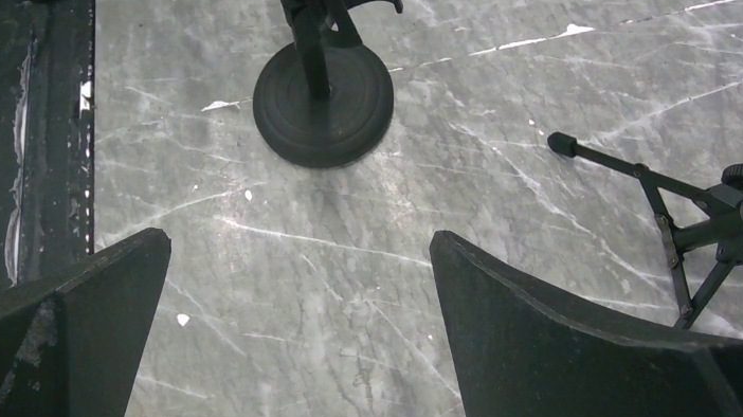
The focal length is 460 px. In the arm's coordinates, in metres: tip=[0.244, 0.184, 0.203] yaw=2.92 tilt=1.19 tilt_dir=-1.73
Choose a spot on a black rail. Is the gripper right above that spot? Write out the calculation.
Black rail: pixel (48, 124)
Spot straight below the gripper: (345, 293)
Offset right in the picture ≈ -0.267 m
Offset up in the picture ≈ 0.151 m
Picture right, in the arm's axes = (cos(yaw), sin(yaw)) = (cos(2.92), sin(2.92)) = (-0.976, 0.220)
Picture up, in the arm's axes = (-sin(yaw), cos(yaw)) = (-0.220, -0.976)
Move = offset right × picture right + offset up × picture up = -0.267 × (-0.976, 0.220) + 0.151 × (-0.220, -0.976) = (0.227, -0.206) m
Goal = tip + move = (0.244, 0.184) + (0.227, -0.206) = (0.471, -0.022) m
Length of the move = √(0.227² + (-0.206)²) = 0.307 m
Lined up (within 0.02 m)? 0.307 ≥ 0.02, so no
